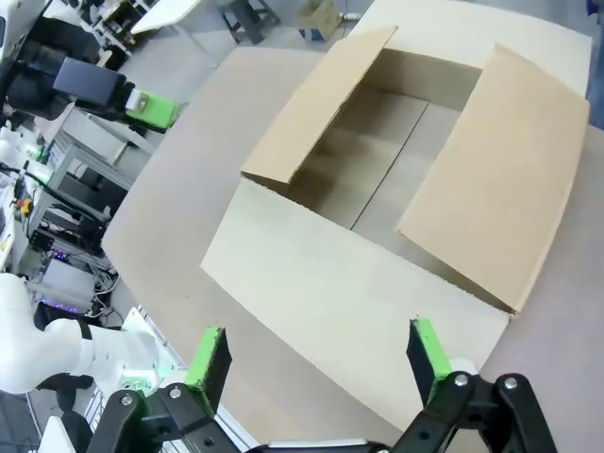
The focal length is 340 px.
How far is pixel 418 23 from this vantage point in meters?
0.393

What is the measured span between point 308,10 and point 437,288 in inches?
87.26

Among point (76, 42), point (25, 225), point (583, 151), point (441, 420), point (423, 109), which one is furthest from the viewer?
point (25, 225)

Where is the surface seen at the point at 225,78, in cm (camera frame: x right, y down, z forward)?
(-18.3, -36.6, 72.2)

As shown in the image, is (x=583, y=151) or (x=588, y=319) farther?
(x=583, y=151)

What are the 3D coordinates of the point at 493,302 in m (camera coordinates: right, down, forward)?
(0.158, 0.055, 0.250)

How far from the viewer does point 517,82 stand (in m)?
0.261

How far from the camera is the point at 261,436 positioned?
386mm

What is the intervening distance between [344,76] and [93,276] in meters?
2.179

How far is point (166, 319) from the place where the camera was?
1.733 ft

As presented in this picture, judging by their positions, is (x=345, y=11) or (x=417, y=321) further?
(x=345, y=11)

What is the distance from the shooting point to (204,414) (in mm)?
84

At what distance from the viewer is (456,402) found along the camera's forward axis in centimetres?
8.3

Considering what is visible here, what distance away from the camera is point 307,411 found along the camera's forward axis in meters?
0.375

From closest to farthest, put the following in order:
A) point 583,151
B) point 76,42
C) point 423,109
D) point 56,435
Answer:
point 76,42 < point 583,151 < point 423,109 < point 56,435

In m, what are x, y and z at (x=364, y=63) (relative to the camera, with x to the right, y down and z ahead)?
(0.069, -0.196, 0.350)

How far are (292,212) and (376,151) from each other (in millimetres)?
177

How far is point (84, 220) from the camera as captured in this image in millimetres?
1939

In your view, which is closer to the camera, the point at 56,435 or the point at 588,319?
the point at 588,319

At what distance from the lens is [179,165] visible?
2.181 ft

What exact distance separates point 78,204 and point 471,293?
6.614ft

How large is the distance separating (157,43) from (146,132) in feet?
6.072

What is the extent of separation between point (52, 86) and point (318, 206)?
0.358 meters
